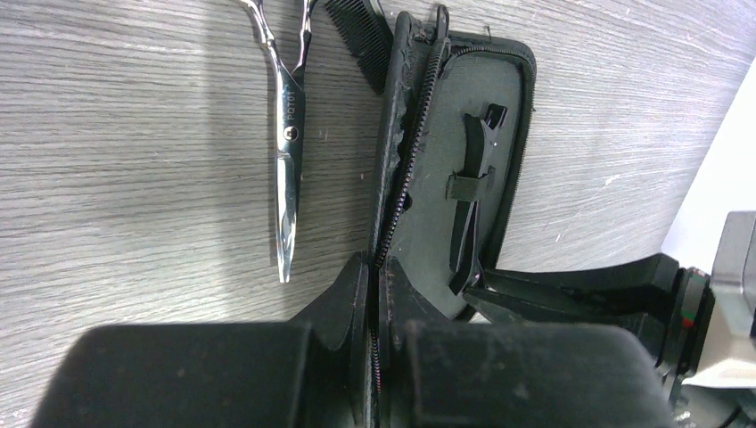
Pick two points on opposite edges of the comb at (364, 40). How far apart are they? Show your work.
Physical span ~ 2.2 cm
Edges: (348, 50), (388, 27)
Span in the image = sqrt((388 - 348)**2 + (50 - 27)**2) = 46 px
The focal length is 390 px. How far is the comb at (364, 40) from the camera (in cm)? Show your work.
Distance = focal length * physical span / span in the image = 390 * 2.2 / 46 = 18.7 cm
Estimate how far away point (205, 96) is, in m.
0.144
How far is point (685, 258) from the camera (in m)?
0.614
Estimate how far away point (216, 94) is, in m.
0.146
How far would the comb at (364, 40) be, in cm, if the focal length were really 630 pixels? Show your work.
Distance = focal length * physical span / span in the image = 630 * 2.2 / 46 = 30.1 cm
